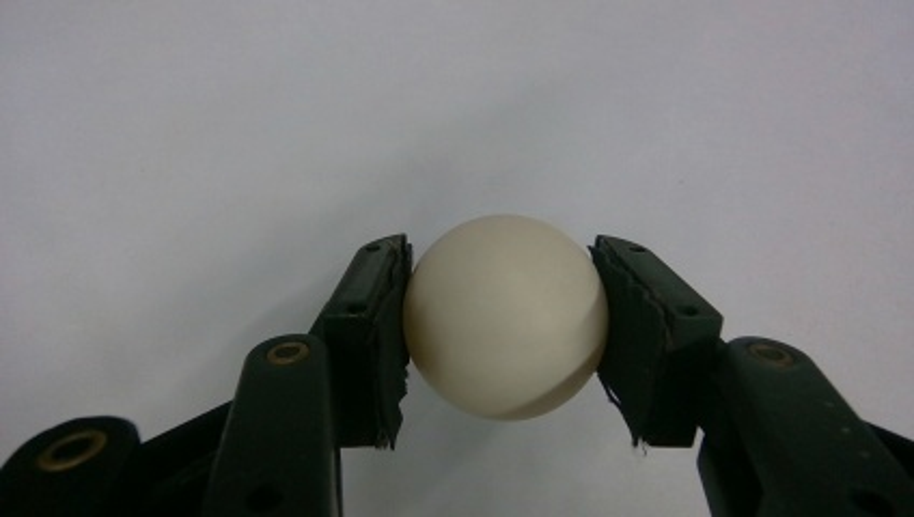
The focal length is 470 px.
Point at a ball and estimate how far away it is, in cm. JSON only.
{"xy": [505, 311], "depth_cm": 7.5}
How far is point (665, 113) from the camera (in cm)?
17.6
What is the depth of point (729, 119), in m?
0.175
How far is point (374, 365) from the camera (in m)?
0.074
